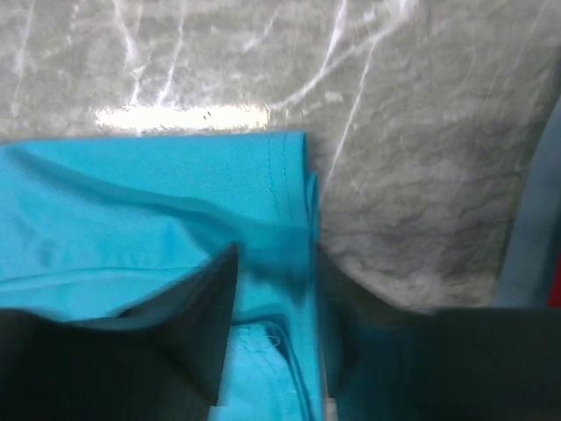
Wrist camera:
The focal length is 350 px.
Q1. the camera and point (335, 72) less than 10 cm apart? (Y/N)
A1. N

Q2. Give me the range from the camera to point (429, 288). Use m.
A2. 0.187 m from the camera.

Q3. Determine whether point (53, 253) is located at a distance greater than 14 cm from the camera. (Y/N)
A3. Y

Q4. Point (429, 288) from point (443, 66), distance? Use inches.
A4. Looks like 4.5 in.

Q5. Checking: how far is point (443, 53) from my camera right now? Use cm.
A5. Approximately 16.3 cm.

